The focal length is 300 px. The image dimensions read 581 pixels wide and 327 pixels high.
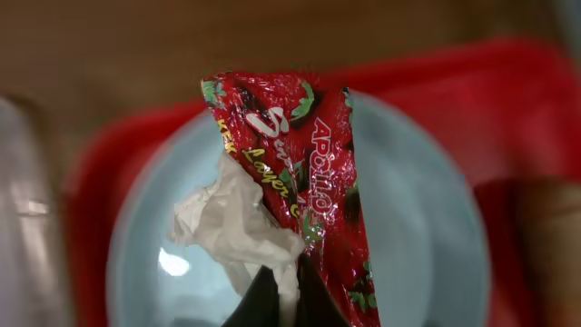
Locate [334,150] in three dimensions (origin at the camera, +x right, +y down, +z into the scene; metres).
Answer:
(0.014, -0.004, 0.095)

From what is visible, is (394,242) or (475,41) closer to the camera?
(394,242)

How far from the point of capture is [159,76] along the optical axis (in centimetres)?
17.4

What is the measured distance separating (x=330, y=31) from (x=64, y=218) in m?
0.188

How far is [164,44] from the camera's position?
0.177 m

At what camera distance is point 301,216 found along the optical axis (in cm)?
9.2

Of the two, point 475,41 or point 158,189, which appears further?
point 475,41

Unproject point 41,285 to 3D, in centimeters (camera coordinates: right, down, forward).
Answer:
(-12.7, 6.2, 14.9)

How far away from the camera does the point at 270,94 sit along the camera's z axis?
0.094 metres

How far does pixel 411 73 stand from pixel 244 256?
15.4 centimetres

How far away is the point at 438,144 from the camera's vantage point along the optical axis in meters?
0.186

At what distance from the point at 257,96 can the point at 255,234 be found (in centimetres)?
4.3

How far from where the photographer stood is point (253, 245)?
80mm

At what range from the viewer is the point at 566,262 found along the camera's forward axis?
0.157m

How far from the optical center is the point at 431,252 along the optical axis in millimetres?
167

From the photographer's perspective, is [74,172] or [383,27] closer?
[74,172]

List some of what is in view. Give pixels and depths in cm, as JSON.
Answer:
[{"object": "light-blue plate", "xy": [427, 245], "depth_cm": 16.8}, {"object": "red snack wrapper", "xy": [304, 163], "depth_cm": 9.4}]

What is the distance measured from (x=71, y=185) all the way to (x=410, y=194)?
183 millimetres
